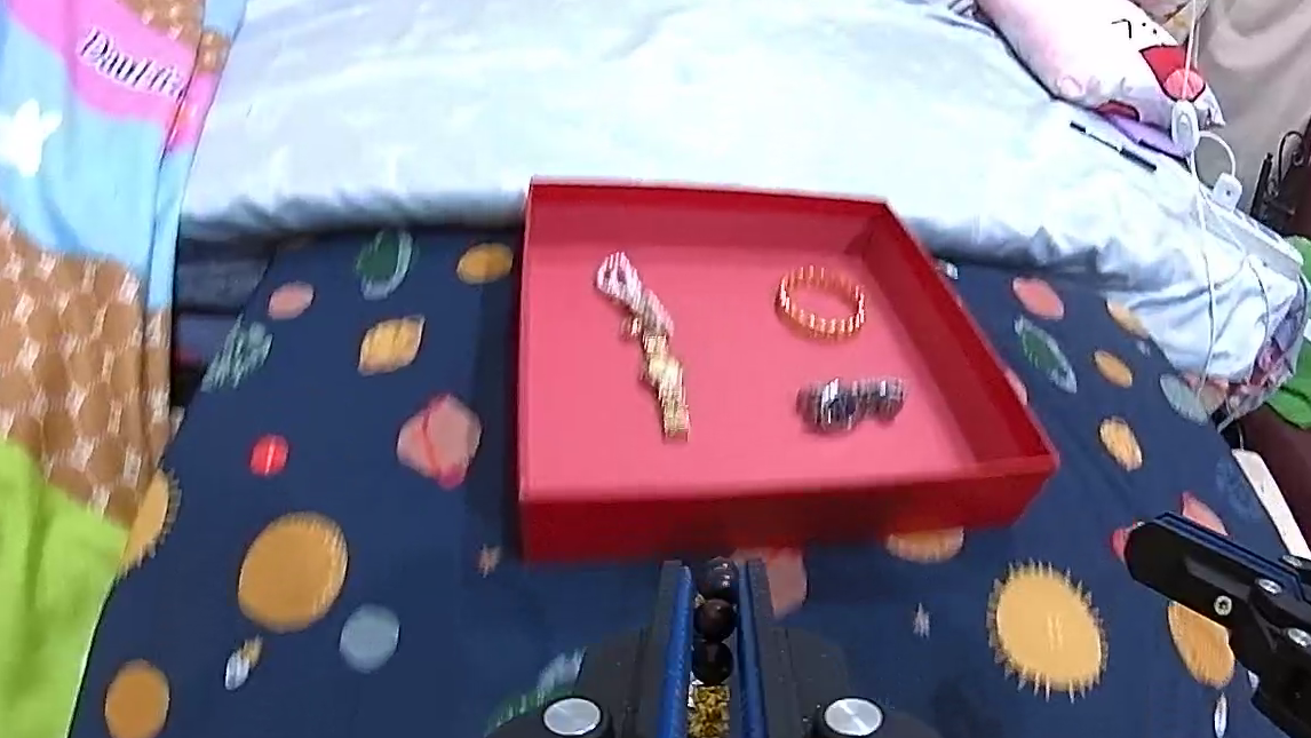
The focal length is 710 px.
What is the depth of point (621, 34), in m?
0.675
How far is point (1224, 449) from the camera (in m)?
0.425
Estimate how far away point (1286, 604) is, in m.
0.120
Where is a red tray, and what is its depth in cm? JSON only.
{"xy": [803, 493], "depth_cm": 27.4}
